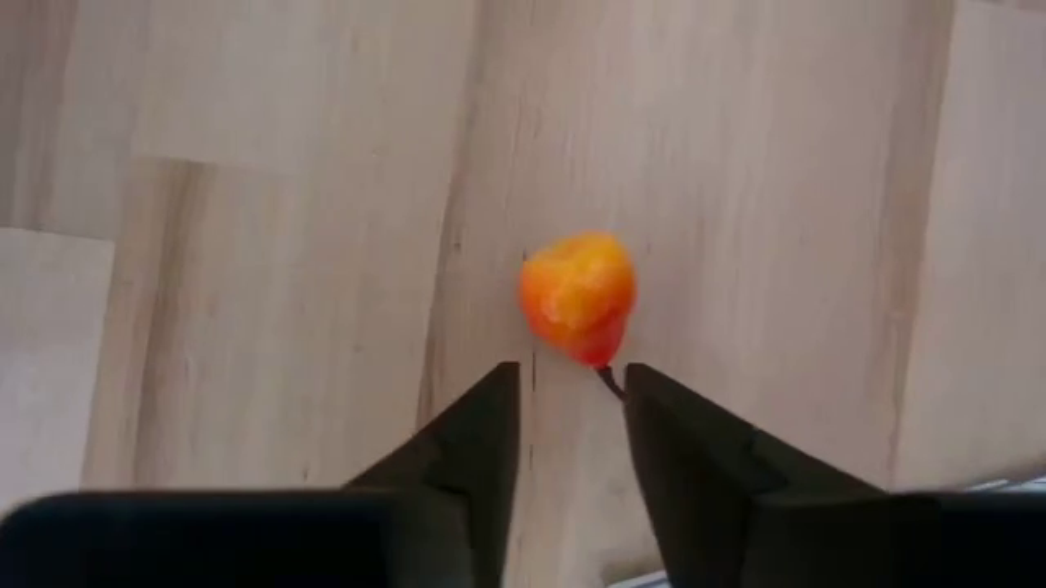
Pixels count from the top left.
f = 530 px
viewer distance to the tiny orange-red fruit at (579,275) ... 12.6 cm.
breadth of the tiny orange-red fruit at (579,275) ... 2.8 cm.
